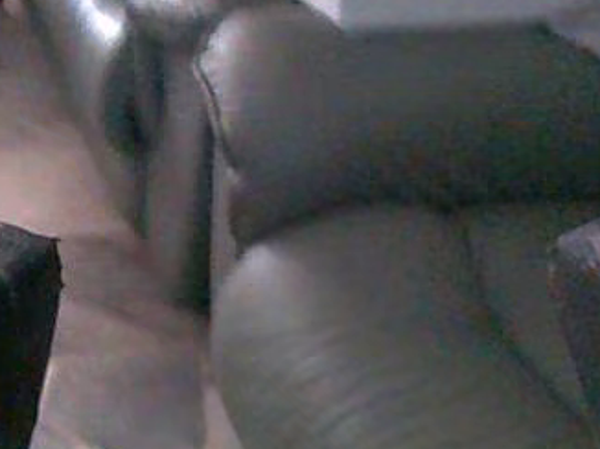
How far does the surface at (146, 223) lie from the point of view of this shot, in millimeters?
It's roughly 1162mm from the lens.
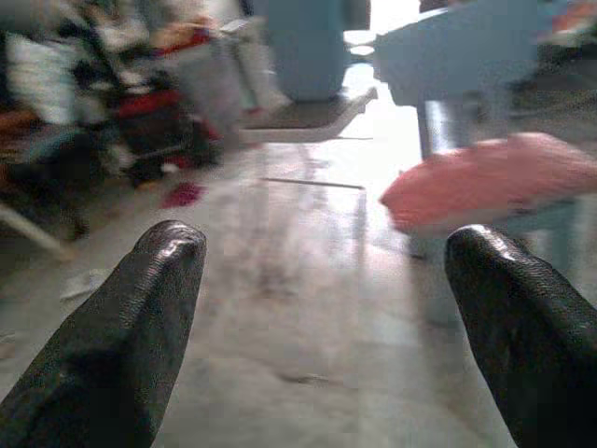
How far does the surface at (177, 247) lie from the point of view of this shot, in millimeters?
It's roughly 89mm from the lens.
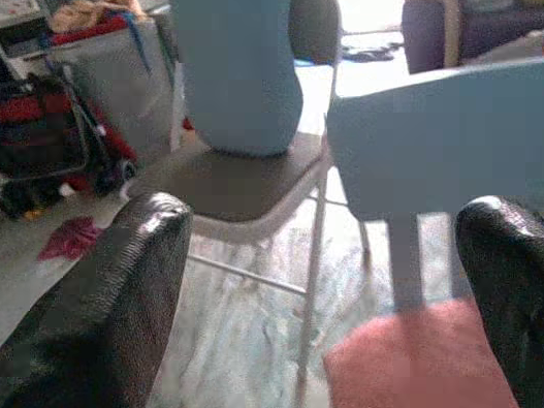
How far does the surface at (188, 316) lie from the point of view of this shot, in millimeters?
It's roughly 1067mm from the lens.
